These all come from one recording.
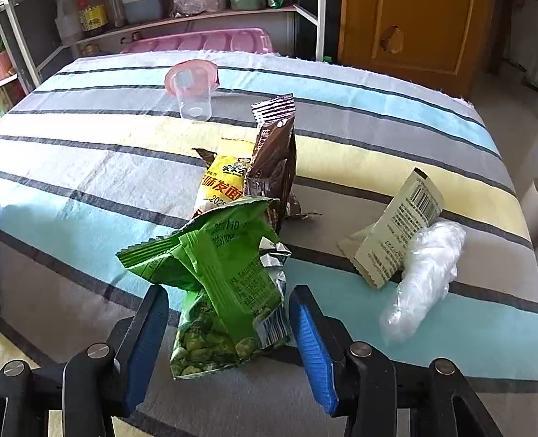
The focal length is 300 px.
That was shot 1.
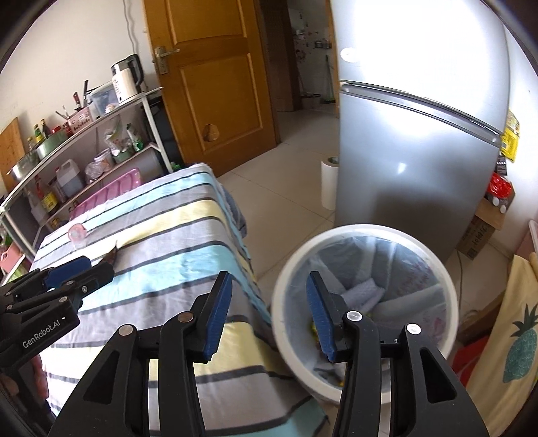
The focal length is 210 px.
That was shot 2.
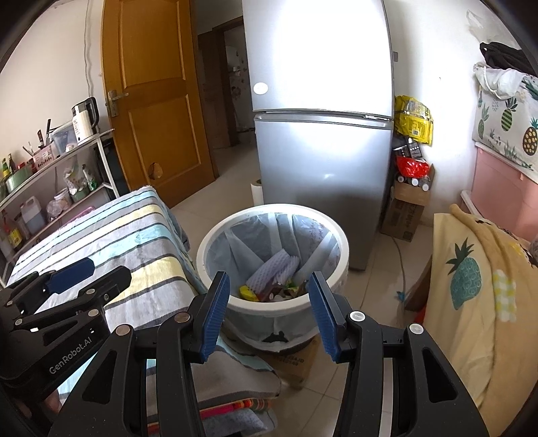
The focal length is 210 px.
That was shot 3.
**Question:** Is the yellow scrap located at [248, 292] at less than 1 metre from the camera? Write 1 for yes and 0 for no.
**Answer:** 1

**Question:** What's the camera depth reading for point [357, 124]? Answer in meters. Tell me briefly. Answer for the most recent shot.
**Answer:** Somewhere near 0.507 metres.

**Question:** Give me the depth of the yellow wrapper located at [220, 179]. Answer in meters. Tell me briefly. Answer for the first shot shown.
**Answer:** Estimated at 0.145 metres.

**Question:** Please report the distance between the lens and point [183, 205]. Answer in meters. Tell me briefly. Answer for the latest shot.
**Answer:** 1.489 metres or so.

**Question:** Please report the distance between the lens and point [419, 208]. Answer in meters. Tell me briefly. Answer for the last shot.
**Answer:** Maybe 0.804 metres.

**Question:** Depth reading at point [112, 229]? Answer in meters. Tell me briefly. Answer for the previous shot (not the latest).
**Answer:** It's roughly 0.308 metres from the lens.

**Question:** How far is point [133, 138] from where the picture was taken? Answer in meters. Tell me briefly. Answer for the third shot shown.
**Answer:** Roughly 1.055 metres from the viewpoint.

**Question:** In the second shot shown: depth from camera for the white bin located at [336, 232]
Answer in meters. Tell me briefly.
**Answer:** Roughly 0.287 metres.

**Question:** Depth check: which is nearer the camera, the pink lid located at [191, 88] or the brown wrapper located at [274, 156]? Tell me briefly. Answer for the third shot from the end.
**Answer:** That's the brown wrapper.

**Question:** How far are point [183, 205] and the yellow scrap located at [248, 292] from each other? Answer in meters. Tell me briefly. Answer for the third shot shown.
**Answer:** Looks like 1.278 metres.

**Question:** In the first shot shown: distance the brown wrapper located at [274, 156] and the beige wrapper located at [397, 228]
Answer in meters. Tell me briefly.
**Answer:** 0.074 metres

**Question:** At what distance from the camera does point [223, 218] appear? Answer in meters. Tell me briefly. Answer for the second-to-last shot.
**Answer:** Point [223, 218] sits about 0.310 metres away.

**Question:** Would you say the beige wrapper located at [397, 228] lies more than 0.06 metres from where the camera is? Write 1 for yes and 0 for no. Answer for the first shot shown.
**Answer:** 1

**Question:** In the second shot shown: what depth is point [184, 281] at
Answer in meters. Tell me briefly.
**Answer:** 0.210 metres from the camera.

